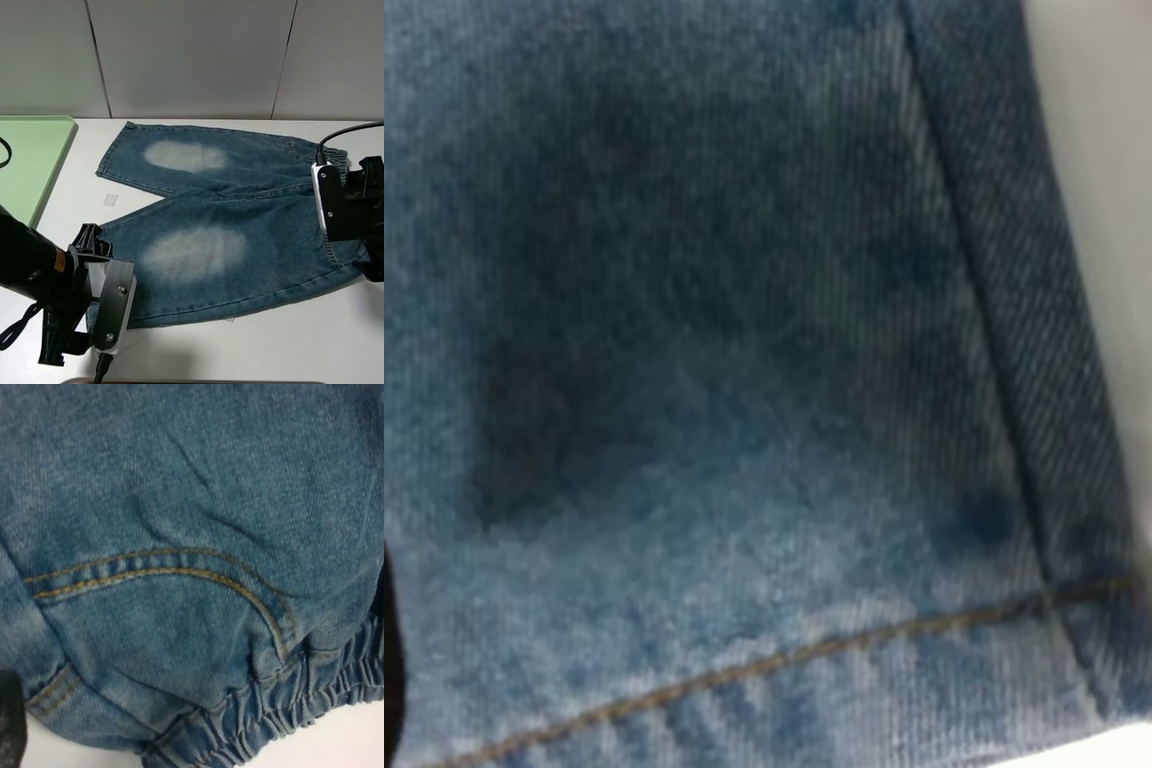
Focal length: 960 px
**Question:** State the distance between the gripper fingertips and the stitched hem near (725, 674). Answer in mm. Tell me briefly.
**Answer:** 13 millimeters away.

